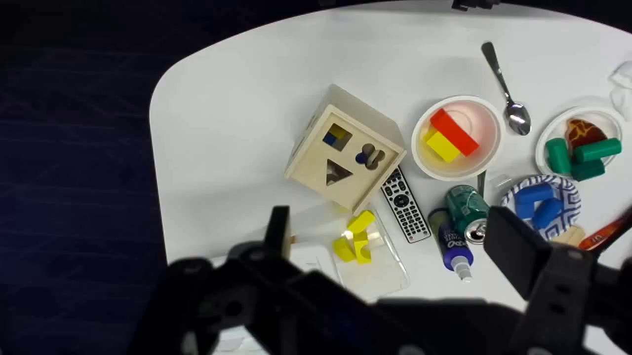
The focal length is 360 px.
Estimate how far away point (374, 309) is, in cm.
8.4
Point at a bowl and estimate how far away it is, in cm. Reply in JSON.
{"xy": [472, 112], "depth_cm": 64.9}
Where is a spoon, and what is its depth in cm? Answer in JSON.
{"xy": [516, 115], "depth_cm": 63.7}
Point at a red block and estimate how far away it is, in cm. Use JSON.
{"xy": [442, 121], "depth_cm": 62.2}
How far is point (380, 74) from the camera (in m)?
0.631
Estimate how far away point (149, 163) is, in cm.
161.9
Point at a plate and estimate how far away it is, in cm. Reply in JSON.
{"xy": [567, 193], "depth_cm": 67.8}
